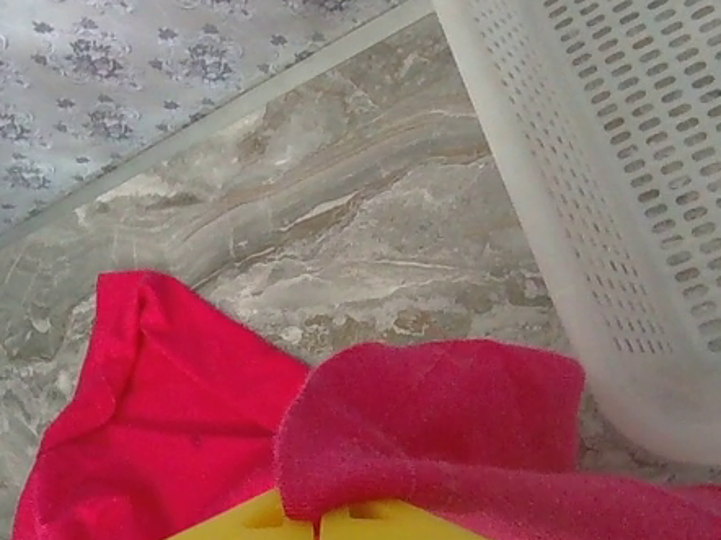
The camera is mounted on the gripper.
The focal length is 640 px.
- Depth order question: does the spot at pixel (x=514, y=287) come after the spot at pixel (x=181, y=330) going away from the camera? (yes/no)
= No.
- Tell me the distance from the camera to the spot at pixel (x=46, y=423). Use millimetres. Digits only.
= 554
- In this picture, how far from the camera is the spot at pixel (x=126, y=230) (millimetres)? Digits only.
= 558
